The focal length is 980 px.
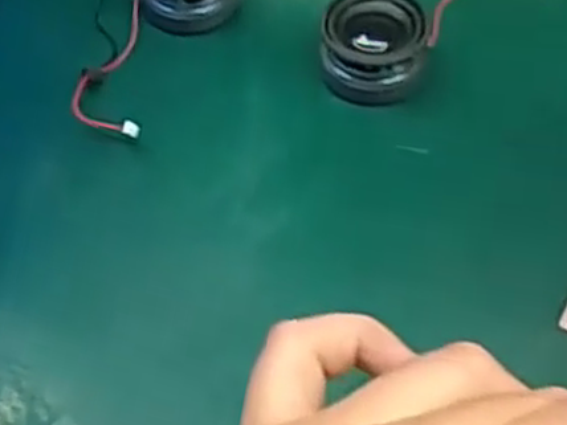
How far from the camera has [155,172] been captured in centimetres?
34.7

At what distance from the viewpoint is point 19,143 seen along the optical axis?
0.36m

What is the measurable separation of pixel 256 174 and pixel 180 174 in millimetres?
27

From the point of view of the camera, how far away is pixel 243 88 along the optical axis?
371 millimetres

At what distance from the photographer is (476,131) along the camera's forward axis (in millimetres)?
362

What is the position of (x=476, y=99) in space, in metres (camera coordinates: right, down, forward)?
(0.071, -0.042, 0.372)

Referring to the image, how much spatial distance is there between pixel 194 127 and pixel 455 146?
0.09 metres

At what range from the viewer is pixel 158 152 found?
0.35 m

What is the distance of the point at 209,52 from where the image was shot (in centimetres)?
38.1

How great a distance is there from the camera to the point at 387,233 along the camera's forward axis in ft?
1.10

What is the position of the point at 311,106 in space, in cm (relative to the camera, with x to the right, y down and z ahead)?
(1.0, -4.0, 36.6)

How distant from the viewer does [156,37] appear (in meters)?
0.38

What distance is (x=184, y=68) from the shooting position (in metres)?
0.38

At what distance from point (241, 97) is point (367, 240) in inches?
3.02

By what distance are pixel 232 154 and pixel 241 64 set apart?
0.149 ft

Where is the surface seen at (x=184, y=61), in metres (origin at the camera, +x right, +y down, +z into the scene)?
(-0.039, -0.059, 0.379)
